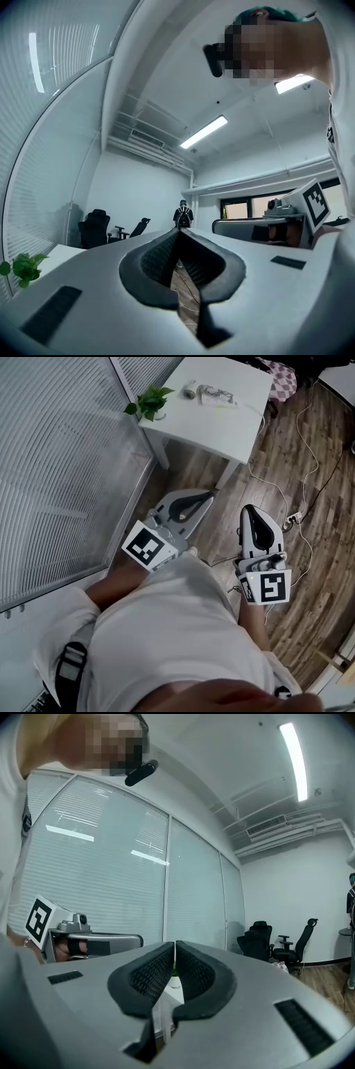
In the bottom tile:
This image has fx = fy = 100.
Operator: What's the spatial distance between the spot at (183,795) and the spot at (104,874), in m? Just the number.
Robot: 1.76
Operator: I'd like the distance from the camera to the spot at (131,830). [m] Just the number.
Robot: 0.77
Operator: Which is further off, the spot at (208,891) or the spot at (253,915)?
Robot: spot at (253,915)
